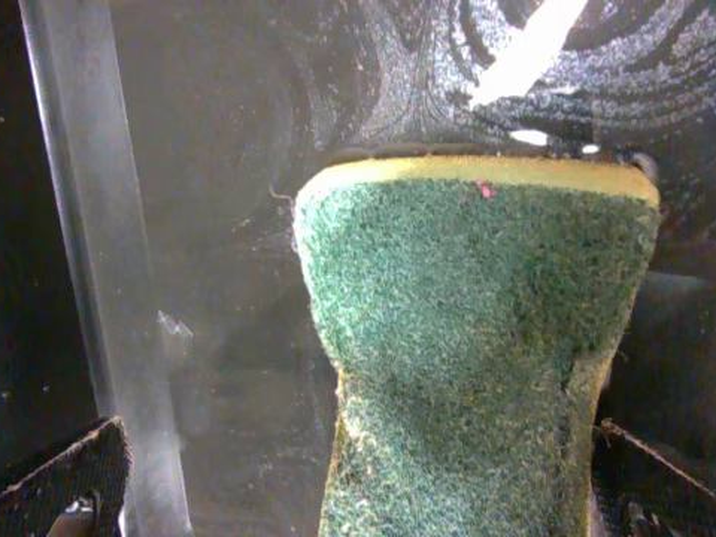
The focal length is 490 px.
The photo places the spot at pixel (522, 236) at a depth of 7.2 cm.
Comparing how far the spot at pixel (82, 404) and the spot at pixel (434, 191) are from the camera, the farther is the spot at pixel (82, 404).
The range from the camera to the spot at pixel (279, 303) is 11.5 cm.
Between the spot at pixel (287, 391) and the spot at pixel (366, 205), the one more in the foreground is the spot at pixel (366, 205).
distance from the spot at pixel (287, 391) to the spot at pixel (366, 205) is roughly 6.3 cm
